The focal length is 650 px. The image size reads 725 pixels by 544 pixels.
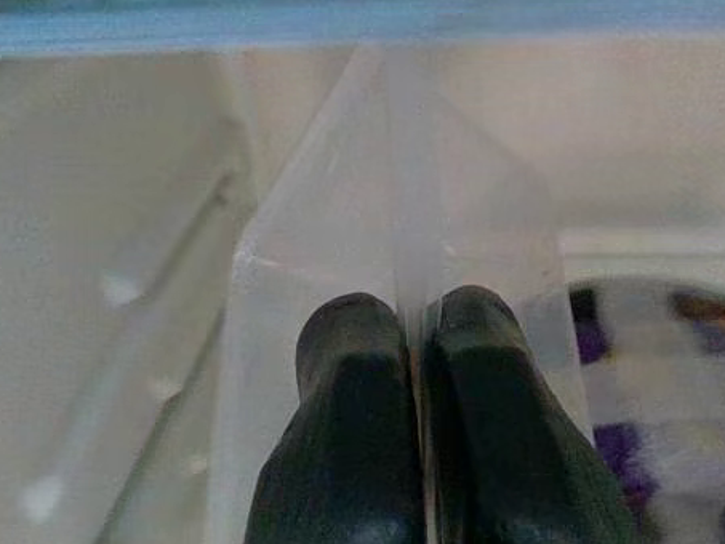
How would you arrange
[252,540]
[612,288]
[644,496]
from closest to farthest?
[252,540] < [644,496] < [612,288]

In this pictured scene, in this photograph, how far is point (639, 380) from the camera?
251 millimetres

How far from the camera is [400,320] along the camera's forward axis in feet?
0.324

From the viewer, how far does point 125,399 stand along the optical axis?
0.962ft

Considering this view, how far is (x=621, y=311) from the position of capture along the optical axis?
0.939 feet

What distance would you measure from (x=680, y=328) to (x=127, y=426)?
248 mm

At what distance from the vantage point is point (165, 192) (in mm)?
336

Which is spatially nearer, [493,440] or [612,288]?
[493,440]

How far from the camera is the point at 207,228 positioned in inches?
14.76

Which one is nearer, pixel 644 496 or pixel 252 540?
pixel 252 540

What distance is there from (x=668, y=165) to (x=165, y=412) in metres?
0.307

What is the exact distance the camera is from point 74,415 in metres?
0.273

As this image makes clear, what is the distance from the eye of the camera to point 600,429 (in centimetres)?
23.8

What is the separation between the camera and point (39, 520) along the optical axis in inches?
9.67

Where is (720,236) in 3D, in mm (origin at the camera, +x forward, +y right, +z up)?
(386, 214, 21)

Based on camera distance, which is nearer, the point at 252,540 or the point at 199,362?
the point at 252,540

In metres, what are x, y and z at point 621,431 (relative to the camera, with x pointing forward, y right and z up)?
(0.235, 0.095, -0.059)

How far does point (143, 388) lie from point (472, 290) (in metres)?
0.245

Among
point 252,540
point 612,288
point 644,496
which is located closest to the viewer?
point 252,540

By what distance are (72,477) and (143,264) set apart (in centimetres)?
10.3

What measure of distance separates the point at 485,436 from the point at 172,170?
307 mm

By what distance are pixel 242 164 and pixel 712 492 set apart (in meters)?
0.305

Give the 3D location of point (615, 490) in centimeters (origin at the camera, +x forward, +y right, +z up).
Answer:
(6.5, 2.5, -2.2)
